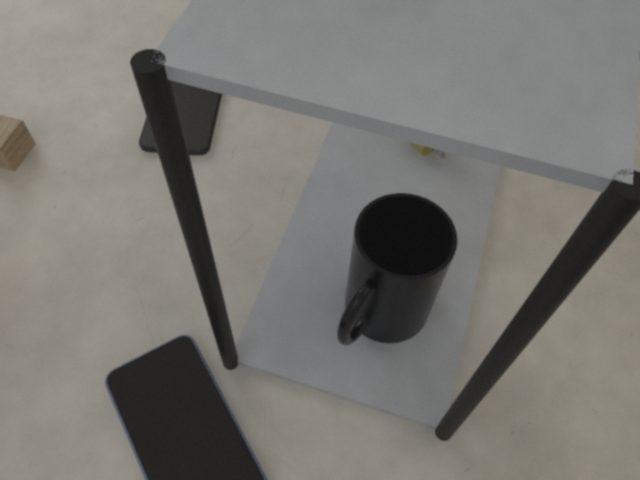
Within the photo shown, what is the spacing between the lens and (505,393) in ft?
1.604

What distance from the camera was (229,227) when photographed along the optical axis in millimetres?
569

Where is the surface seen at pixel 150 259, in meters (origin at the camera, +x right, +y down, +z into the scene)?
(-0.156, 0.018, 0.548)

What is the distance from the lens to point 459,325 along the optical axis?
513 millimetres

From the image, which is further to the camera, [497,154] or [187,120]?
[187,120]

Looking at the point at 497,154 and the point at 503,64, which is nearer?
the point at 497,154

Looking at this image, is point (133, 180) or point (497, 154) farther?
point (133, 180)

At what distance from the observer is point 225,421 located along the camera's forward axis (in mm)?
462

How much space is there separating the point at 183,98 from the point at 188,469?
38.8cm

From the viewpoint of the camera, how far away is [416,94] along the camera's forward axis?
0.222 meters

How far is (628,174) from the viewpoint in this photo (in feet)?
0.670

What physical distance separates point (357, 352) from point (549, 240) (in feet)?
0.735

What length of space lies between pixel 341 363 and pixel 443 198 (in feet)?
0.658

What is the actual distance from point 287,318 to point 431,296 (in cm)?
13.2

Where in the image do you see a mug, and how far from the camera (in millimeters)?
(400, 249), 507 millimeters

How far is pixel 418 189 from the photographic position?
0.591 m

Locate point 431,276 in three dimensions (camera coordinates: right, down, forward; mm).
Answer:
(77, 25, 410)

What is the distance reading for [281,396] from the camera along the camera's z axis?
48.3 cm
